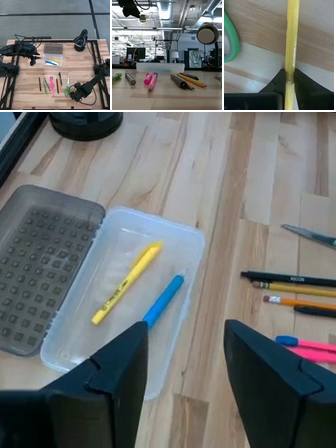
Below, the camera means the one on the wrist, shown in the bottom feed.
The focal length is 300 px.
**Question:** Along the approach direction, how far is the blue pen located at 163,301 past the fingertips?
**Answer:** 9.6 in

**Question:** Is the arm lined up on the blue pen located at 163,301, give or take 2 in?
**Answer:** No

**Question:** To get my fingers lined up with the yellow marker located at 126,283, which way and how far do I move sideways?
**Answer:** 2.1 in left

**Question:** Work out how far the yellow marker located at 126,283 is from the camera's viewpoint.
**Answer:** 15.0 in

